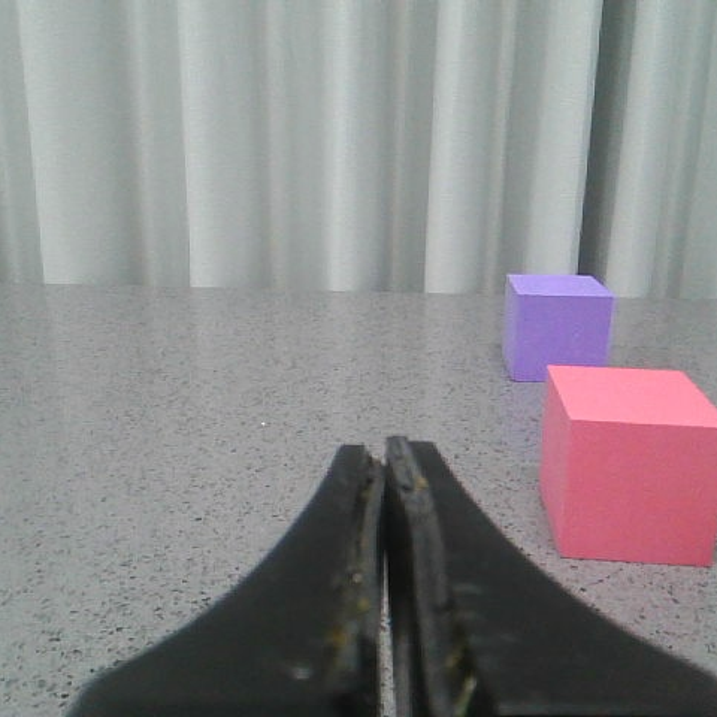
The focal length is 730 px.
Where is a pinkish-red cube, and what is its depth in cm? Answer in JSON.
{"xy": [635, 454], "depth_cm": 28.0}
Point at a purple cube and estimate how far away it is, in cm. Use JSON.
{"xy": [557, 314], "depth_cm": 47.0}
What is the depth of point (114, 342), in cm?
55.0
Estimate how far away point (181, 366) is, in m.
0.502
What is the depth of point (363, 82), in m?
0.675
